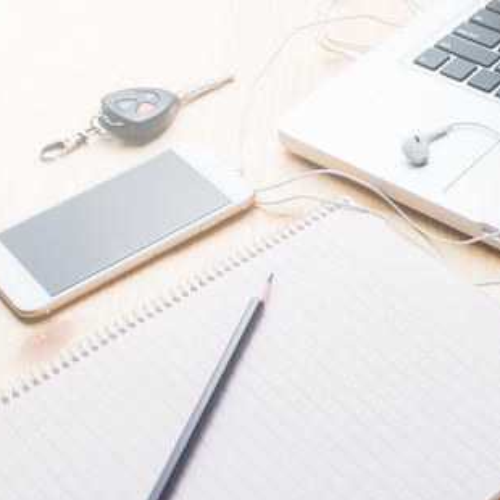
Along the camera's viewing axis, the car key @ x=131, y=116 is 69.5 cm out.
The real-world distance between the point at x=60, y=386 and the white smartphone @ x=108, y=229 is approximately 9.3 cm.
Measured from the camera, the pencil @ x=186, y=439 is 56.4 cm away.
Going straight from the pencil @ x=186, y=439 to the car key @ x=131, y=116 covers 21.2 cm.
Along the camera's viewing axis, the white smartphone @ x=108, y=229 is 64.4 cm out.
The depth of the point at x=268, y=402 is 58.2 cm.
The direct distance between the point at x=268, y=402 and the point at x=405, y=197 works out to 13.8 cm.
